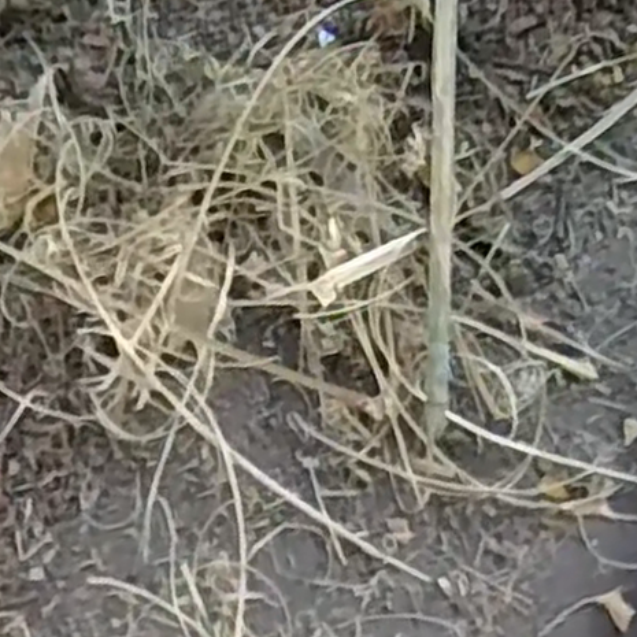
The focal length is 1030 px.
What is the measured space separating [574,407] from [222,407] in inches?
10.34

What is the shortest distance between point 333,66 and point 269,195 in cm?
12.1

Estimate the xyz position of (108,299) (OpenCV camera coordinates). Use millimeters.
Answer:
(-146, -14, 734)

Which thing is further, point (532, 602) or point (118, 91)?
point (118, 91)

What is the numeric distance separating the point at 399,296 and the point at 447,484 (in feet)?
0.462

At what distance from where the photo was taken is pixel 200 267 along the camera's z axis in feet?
2.475

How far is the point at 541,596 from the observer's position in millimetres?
722

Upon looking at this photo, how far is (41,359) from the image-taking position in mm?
753

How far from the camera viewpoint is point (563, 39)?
2.831ft

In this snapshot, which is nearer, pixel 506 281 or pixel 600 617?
pixel 600 617

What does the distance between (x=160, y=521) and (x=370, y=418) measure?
16.5 cm

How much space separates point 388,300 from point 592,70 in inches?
11.23

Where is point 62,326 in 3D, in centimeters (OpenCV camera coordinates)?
(-18.4, 0.6, 76.0)

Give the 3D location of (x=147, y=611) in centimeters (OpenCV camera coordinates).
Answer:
(-11.8, 20.3, 73.7)

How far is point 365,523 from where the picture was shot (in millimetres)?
751

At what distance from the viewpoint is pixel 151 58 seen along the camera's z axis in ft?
2.692

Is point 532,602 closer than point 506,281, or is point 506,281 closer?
point 532,602

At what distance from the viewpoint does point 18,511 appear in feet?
2.439

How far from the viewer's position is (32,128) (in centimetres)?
77.2

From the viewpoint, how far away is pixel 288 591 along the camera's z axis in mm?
738

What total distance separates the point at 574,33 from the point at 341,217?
279 mm
